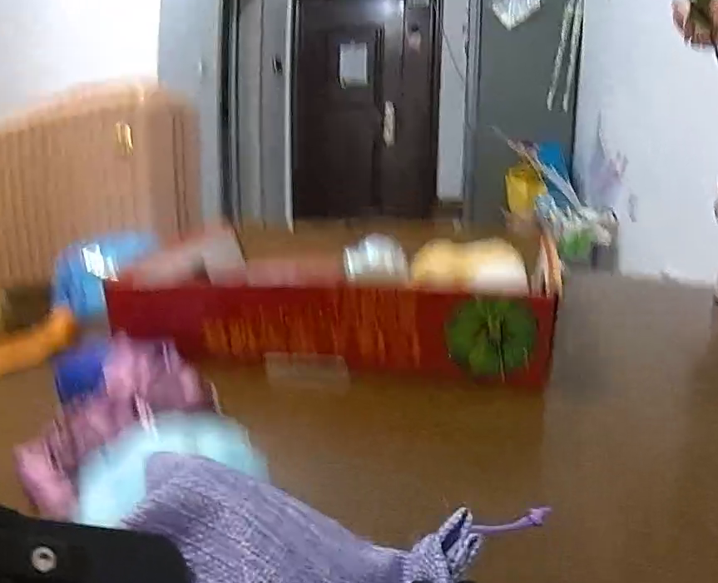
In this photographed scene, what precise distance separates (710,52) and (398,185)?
372.2cm

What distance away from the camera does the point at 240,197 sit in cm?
412.2

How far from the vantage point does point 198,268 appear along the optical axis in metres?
0.57

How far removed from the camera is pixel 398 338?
1.307ft

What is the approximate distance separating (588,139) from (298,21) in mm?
3020

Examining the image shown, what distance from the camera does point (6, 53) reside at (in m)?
2.82

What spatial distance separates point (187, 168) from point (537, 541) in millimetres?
650

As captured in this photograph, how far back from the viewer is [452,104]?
472.7 cm

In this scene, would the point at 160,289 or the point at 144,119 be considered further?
the point at 144,119

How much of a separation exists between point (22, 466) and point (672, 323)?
54.8 centimetres

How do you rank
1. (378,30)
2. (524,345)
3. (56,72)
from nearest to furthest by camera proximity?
(524,345) → (56,72) → (378,30)

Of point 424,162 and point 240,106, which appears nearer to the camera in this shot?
point 240,106

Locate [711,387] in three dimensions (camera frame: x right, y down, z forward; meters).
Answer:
(0.253, 0.059, 0.392)

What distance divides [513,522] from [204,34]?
3.59 metres

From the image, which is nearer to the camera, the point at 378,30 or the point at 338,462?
the point at 338,462

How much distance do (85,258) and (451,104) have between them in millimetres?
4481

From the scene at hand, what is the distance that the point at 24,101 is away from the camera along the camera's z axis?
2.87 meters

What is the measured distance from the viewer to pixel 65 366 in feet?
1.28

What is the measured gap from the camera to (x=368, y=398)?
37.9cm

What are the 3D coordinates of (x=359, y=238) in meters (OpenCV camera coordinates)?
(-0.001, -0.053, 0.619)

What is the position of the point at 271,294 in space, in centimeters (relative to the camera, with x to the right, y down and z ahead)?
(-5.8, 0.1, 41.2)

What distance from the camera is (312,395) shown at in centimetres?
38.8

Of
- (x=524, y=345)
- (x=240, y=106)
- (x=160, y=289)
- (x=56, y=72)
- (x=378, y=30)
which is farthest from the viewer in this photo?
(x=378, y=30)
